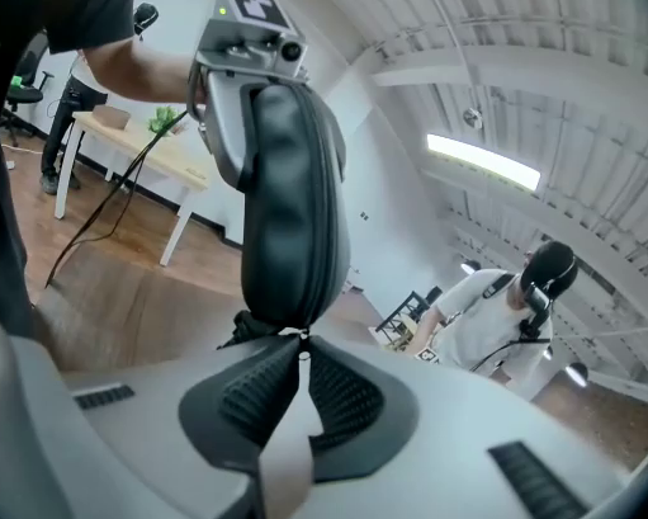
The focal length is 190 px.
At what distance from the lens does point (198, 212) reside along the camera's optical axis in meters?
2.089

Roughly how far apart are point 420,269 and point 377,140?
12.960ft

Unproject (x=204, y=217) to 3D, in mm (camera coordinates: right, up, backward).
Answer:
(-1545, 518, -2157)

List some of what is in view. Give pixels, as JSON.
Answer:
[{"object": "case", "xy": [293, 199]}]

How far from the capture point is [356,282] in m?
4.117

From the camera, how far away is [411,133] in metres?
2.516

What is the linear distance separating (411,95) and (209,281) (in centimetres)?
331.8

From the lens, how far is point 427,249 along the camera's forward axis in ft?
15.669

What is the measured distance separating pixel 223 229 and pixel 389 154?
9.036 feet

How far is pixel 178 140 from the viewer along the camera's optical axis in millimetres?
1516

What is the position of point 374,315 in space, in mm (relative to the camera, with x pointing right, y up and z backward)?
(1202, -1328, -4480)

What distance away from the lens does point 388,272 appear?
458.6 centimetres

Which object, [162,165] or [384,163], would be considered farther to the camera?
[384,163]

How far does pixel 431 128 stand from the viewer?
227.2 cm

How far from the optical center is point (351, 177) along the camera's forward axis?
8.812ft

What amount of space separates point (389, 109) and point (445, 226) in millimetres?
3502

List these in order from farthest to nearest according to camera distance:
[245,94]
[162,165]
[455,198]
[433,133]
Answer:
[455,198] > [433,133] > [162,165] > [245,94]

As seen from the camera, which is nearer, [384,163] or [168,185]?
[168,185]
